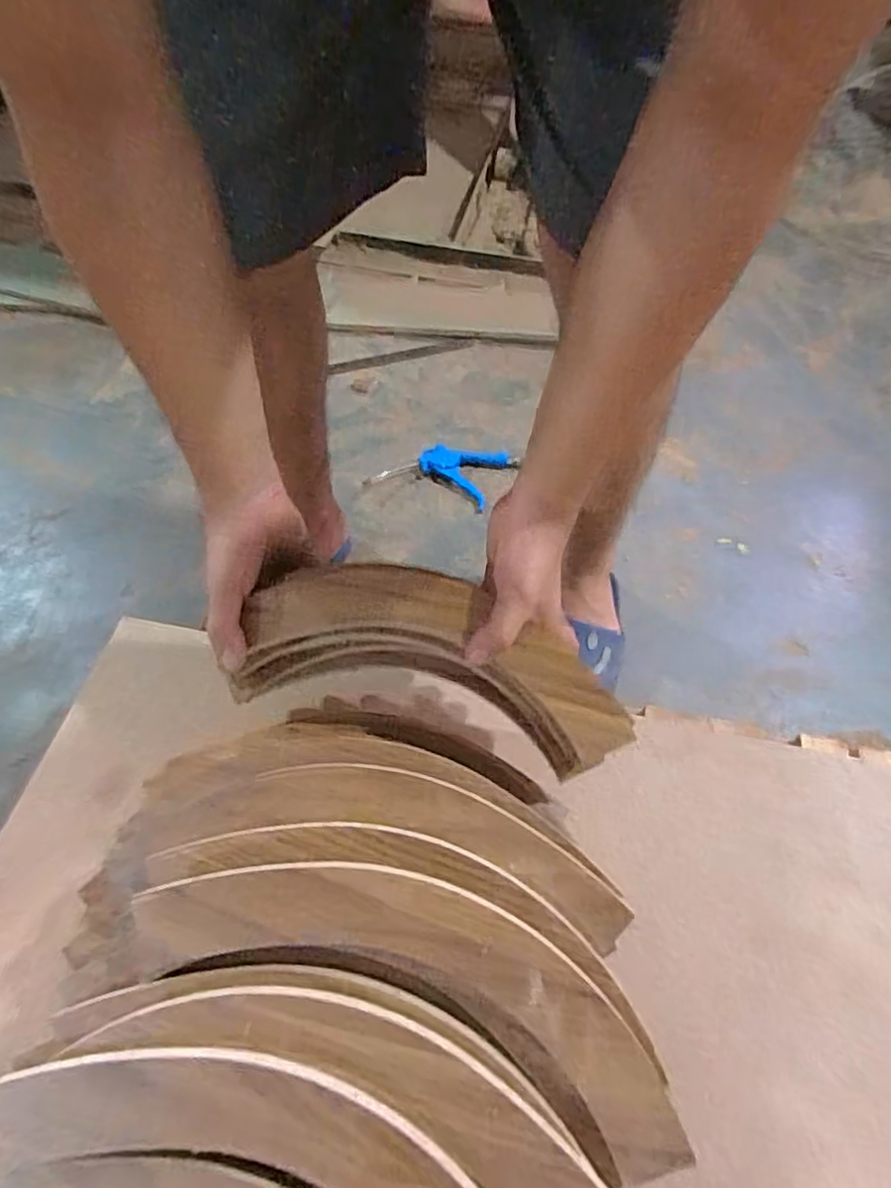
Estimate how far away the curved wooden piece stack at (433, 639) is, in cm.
54.9
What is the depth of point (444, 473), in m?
1.043
